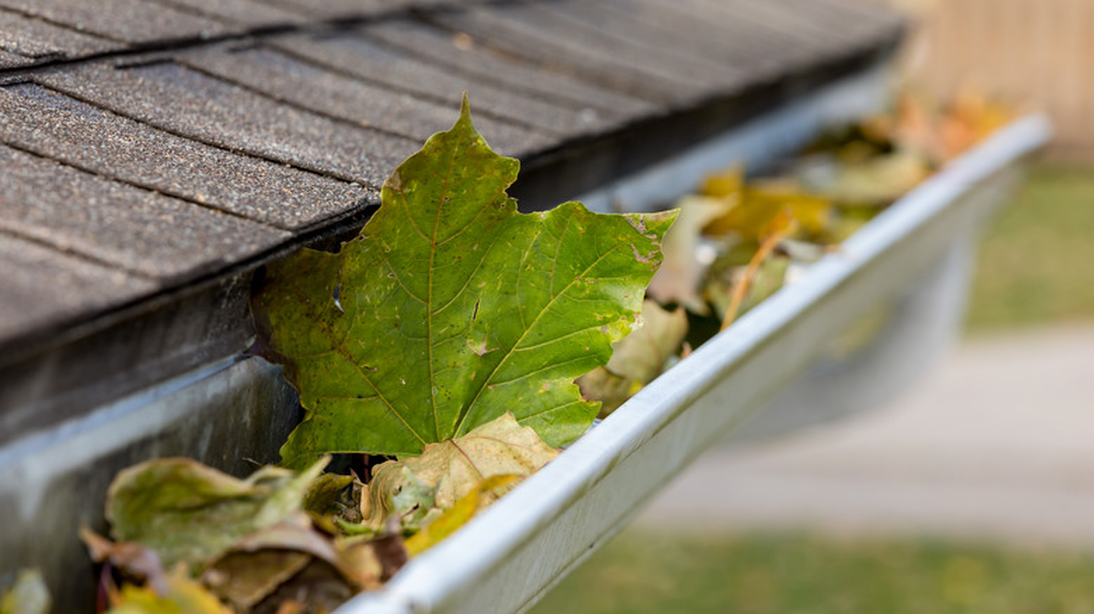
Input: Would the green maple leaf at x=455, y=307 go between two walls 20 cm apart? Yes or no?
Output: Yes
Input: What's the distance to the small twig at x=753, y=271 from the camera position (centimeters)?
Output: Looks like 77.2 cm.
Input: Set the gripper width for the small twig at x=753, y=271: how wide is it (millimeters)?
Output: About 4 mm.
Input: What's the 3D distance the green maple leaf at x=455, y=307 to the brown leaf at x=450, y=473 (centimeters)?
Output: It comes to 5.5 cm.
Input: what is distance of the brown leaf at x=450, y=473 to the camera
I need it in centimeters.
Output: 58.2 cm.
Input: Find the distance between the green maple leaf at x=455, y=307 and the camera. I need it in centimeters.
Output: Estimated at 59.9 cm.
